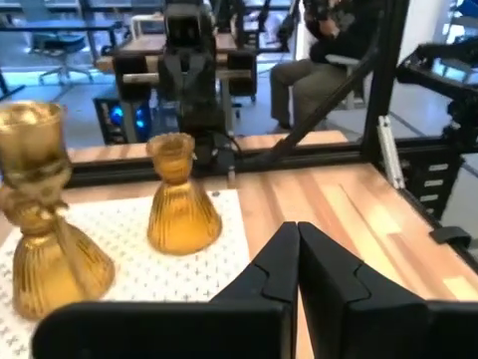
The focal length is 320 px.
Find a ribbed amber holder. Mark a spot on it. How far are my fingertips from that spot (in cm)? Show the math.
Where the fingertips would meet: pixel (298, 239), depth ~ 11.0 cm
Ribbed amber holder: pixel (185, 223), depth ~ 29.7 cm
Forward = object depth - fingertip depth = 29.7 - 11.0 = 18.7 cm
Right of the fingertips ~ -8.7 cm
Down from the fingertips ~ 1.9 cm
Straight-line distance = sqrt(forward**2 + right**2 + down**2) = sqrt(18.7**2 + (-8.7)**2 + 1.9**2) = 20.7 cm
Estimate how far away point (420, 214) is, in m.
0.611
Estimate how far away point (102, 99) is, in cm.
263.3
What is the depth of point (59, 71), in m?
4.411
